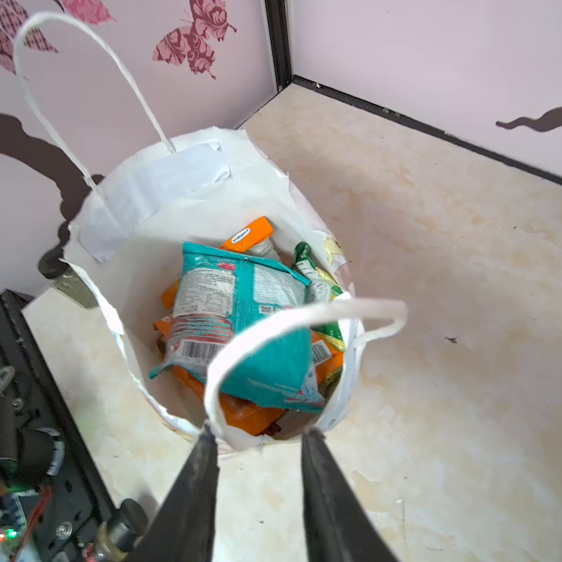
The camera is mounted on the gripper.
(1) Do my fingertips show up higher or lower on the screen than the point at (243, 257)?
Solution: lower
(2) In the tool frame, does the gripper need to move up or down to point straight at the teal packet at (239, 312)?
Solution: down
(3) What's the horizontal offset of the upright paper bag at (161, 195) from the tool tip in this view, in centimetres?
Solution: left by 8.5
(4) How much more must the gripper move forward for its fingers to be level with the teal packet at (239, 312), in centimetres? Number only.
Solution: 15.1
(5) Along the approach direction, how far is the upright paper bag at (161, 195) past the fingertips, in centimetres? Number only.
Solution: 22.8
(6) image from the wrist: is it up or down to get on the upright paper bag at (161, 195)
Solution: up
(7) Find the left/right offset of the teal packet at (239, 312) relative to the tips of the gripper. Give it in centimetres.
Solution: left by 1.2
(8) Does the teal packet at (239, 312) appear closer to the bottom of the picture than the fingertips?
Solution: no
